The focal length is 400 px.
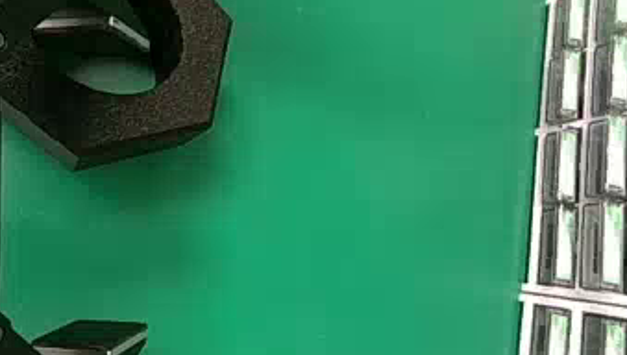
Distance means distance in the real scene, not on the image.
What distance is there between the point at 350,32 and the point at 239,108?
11.2cm

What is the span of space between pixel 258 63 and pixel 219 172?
79mm

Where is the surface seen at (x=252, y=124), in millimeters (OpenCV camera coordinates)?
(-40, -34, 266)

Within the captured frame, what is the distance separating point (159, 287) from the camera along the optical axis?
229 mm

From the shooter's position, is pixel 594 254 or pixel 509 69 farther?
pixel 509 69

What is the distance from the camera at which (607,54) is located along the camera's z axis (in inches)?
14.23

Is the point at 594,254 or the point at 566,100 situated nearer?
the point at 594,254

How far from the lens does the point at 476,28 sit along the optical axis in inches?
14.94

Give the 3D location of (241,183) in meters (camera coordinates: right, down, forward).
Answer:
(-0.046, 0.004, 0.259)

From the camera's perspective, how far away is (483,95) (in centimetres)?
37.8

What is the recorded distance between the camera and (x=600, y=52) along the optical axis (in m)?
0.369

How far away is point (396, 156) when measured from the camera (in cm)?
32.1

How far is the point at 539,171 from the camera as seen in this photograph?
39.1cm

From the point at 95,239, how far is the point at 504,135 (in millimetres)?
356

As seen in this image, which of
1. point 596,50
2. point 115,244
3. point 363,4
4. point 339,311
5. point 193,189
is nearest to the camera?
point 115,244

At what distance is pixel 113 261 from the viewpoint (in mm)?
220

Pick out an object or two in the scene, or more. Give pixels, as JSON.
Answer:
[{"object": "nut", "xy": [191, 74]}]

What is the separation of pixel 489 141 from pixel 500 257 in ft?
0.365
